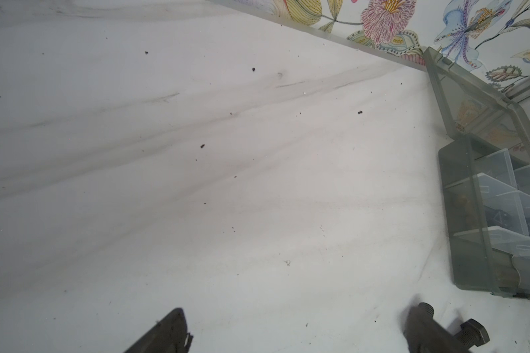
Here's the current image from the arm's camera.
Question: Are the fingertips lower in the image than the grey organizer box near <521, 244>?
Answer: Yes.

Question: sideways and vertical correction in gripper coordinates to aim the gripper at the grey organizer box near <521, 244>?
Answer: Right: 29.3 centimetres, down: 9.9 centimetres.

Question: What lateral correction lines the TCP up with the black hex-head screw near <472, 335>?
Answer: Right: 19.2 centimetres.

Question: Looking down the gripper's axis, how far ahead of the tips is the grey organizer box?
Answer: 17.0 centimetres.

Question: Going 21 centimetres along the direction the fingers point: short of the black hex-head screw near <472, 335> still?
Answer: No.

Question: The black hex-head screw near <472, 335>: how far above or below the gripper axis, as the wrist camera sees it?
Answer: Down: 15.3 centimetres.

